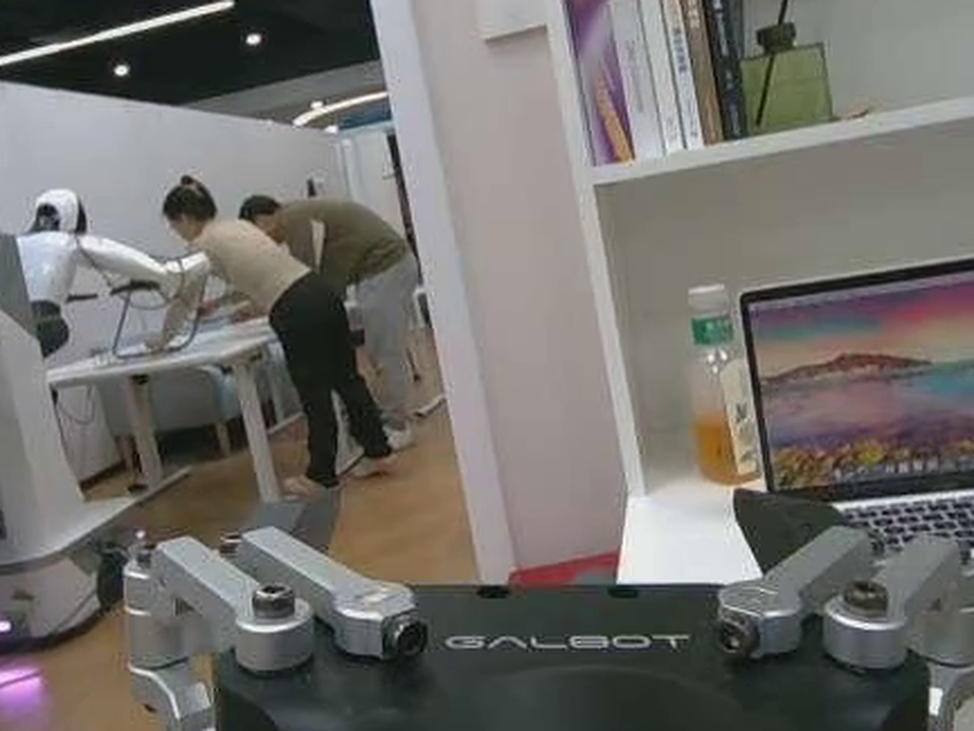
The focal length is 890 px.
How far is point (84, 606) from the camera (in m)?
2.773
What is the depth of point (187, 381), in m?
4.737
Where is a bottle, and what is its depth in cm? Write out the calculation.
Pixel: (718, 403)
Endpoints: (704, 286), (728, 482)
Size in the image = sqrt((728 - 704)**2 + (482 - 286)**2) = 197 px
Actual size ~ 20.4 cm
Depth = focal length * actual size / size in the image = 890 * 20.4 / 197 = 92.2 cm
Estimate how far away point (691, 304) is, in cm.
90.8
